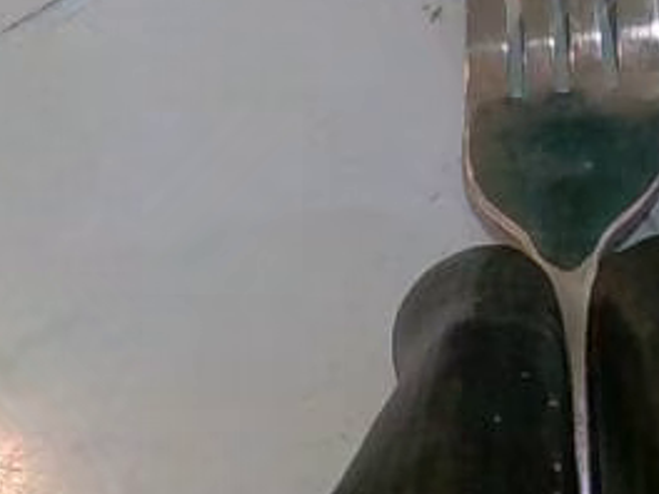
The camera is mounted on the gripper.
The distance of the spot at pixel [298, 58] from the fork near [565, 8] is about 33 mm.
The fork near [565, 8] appears at a camera distance of 119 mm.
From the look of it, the spot at pixel [8, 195] is 129 mm from the camera.
Of the spot at pixel [570, 285] and the spot at pixel [298, 58], the lower depth value goes to the spot at pixel [570, 285].
The photo places the spot at pixel [632, 73] at a depth of 110 mm.
The spot at pixel [156, 41] is at a depth of 133 mm.
In camera coordinates, the spot at pixel [293, 375] has a depth of 107 mm.
The distance from the camera to the spot at pixel [335, 31] comes out to 124 mm.
